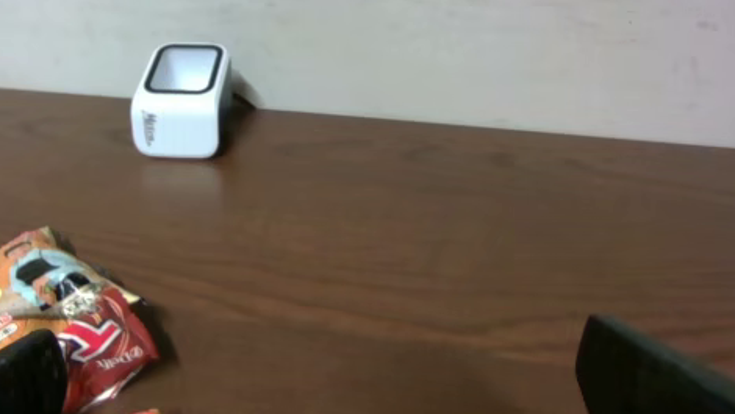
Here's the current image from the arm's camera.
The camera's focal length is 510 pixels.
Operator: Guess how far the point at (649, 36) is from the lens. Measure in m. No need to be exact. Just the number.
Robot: 0.53
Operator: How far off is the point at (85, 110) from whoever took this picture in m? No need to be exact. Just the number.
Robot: 0.57
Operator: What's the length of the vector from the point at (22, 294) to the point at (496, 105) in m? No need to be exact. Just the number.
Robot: 0.49
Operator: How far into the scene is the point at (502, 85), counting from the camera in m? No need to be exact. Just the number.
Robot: 0.57
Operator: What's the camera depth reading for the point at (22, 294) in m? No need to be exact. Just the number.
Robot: 0.26
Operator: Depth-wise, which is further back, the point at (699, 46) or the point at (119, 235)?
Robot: point at (699, 46)
